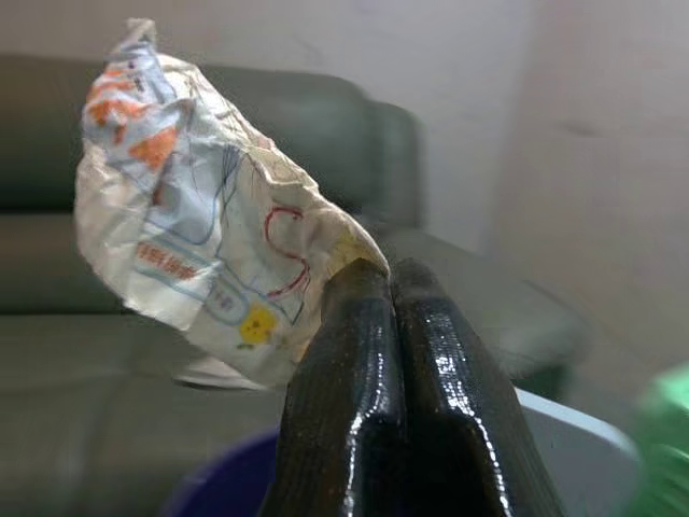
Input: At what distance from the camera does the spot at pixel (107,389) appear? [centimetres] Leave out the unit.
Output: 79.4
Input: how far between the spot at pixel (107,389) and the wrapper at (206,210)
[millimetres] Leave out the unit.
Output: 810
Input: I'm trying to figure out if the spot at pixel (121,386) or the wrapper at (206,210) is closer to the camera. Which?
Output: wrapper at (206,210)
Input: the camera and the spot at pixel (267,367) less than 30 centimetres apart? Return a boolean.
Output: true
